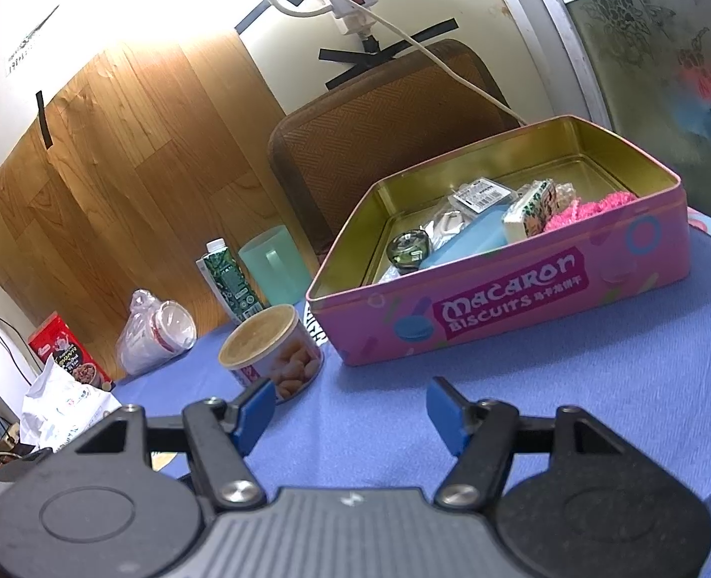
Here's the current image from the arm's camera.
Input: How far back from the lens is point (506, 203)? In centimetres, please.
Output: 35.7 cm
Input: How much farther than point (218, 419) is point (110, 378) from the camera? In centimetres, please.
Output: 55.5 cm
Input: Estimate, in the real 3D scene, the distance from point (657, 270) to point (110, 378). In centimetres, please.
Output: 88.4 cm
Input: Which is nearer to us in this shot, point (264, 1) or point (657, 270)?
Output: point (657, 270)
Input: If I'm looking through this camera, how far away is point (616, 69)? In centimetres, please.
Output: 36.2 cm
Input: What's the camera's distance to point (414, 100)? In centimetres, please.
Output: 48.4 cm
Input: How far is point (264, 1) located from point (218, 419)? In centimetres, please.
Output: 58.9 cm
